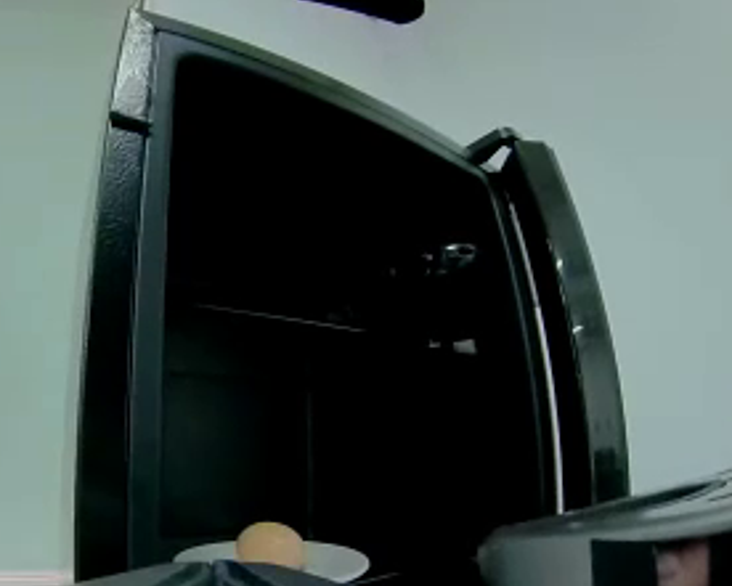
Q: what's the real distance the food seen at [271, 547] to the surface at [133, 462]
In centimetres, please.
A: 17.8 centimetres.
Q: Can you tell how far the surface at [550, 250] is from the camera (centimetres)?
A: 39.5 centimetres.
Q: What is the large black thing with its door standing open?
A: It looks like an open refrigerator.
Q: 20 centimetres: is the surface at [133, 462] farther than that from the camera? True or false?
A: False.
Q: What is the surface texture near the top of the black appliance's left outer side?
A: Bumpy and pebbled
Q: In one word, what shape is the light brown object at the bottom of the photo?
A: Round
